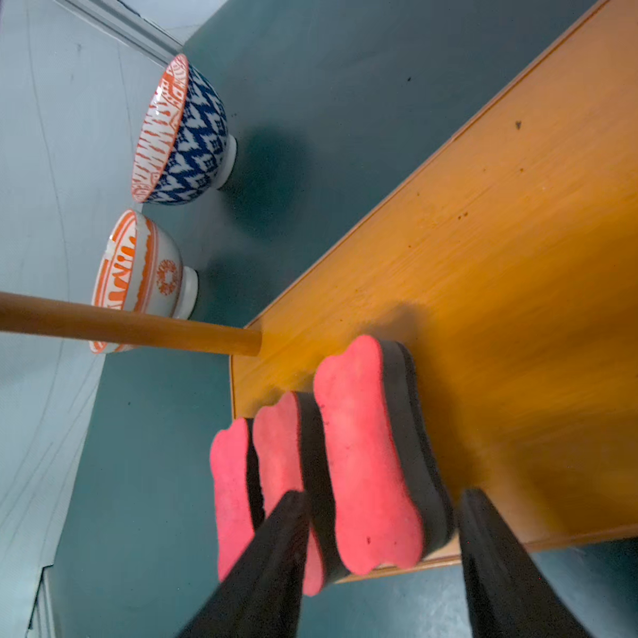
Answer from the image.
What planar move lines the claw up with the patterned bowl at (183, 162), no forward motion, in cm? 14.6 left / 6.2 up
